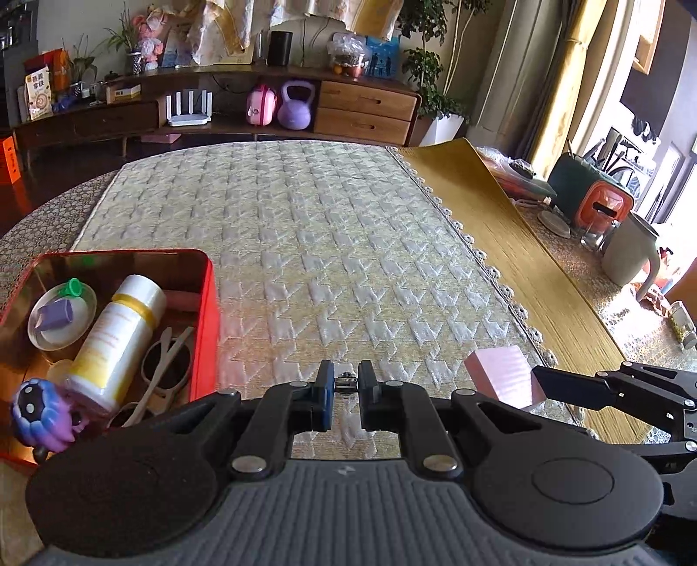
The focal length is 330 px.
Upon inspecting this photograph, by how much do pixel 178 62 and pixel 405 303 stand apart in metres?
1.89

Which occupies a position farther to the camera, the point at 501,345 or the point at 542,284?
the point at 542,284

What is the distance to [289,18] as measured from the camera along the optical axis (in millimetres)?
1229

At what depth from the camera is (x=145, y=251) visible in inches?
8.89

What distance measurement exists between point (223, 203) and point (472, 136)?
1.73m

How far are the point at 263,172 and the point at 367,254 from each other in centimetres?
23.0

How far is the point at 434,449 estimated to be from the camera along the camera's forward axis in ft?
0.21

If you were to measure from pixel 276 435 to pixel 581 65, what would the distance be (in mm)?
1938

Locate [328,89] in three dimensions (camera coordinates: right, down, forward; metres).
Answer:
(-0.081, -0.986, 1.379)

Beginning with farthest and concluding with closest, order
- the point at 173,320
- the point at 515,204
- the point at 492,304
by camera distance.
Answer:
1. the point at 515,204
2. the point at 492,304
3. the point at 173,320

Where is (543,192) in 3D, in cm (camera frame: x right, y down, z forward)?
(43.6, -21.5, 59.9)

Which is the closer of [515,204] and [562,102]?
[515,204]

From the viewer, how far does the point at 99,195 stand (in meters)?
0.38

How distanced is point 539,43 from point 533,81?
0.773ft

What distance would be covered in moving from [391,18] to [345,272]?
165.2 centimetres

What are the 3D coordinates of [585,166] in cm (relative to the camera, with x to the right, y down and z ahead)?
(51.2, -26.5, 51.8)

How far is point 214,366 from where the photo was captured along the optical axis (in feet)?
0.76

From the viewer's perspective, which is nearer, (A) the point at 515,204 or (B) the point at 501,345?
(B) the point at 501,345

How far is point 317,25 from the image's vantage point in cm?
137.2

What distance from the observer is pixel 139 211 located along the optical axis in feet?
1.17

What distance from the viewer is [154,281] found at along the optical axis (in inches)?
9.68

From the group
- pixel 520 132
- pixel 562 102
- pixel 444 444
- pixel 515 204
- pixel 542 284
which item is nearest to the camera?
pixel 444 444

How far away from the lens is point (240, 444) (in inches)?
2.52
